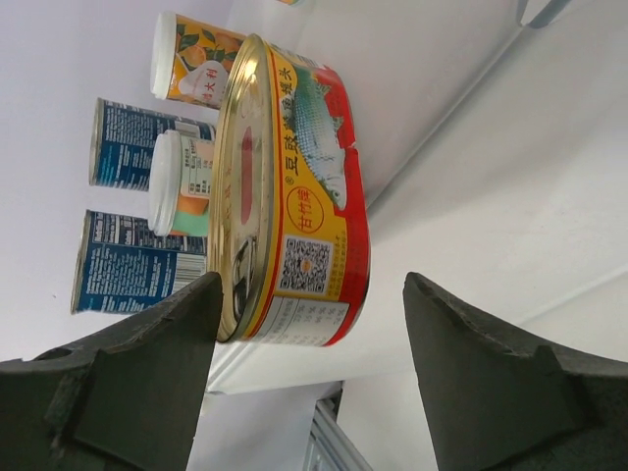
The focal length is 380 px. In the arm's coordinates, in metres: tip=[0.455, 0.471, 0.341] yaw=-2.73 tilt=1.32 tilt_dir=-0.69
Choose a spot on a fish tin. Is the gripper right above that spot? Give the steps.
Fish tin: pixel (288, 252)
Going straight down, the gripper lands at: (312, 278)
Gap right in the image: about 0.022 m (measured parallel to the ground, though from here the point appears left of the landing spot)
Gap up in the image: about 0.007 m
Image right, in the arm's axes = (cos(yaw), sin(yaw)) = (cos(-2.73), sin(-2.73)) = (-0.916, -0.400)
Image up, in the arm's axes = (-sin(yaw), cos(yaw)) = (0.400, -0.916)
Move = gap right * image right + gap up * image up = 0.022 * (-0.916, -0.400) + 0.007 * (0.400, -0.916) = (-0.017, -0.015) m
Goal = tip + move = (0.455, 0.471) + (-0.017, -0.015) = (0.438, 0.456) m
Length of the move = sqrt((-0.017)^2 + (-0.015)^2) = 0.023 m
Lined up (within 0.02 m)? 0.023 >= 0.02, so no
